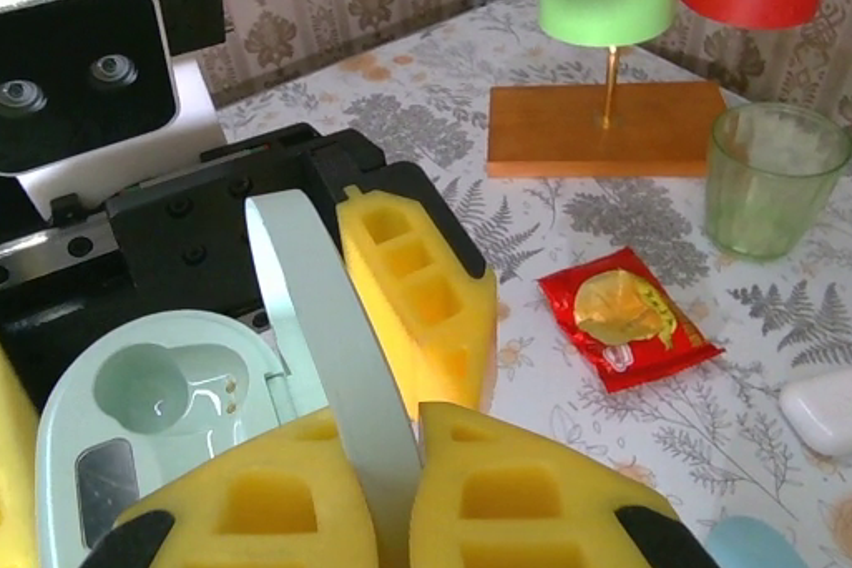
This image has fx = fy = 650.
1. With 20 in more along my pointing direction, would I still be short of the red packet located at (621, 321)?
nope
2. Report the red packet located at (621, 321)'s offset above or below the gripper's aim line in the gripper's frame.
It's 7.4 in down in the gripper's frame.
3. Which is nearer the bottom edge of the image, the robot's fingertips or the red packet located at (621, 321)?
The robot's fingertips are closer to the bottom edge than the red packet located at (621, 321).
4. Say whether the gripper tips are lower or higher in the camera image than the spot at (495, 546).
In the camera image, the gripper tips appear higher than the spot at (495, 546).
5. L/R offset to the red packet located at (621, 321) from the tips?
I'd say 6.2 in right.
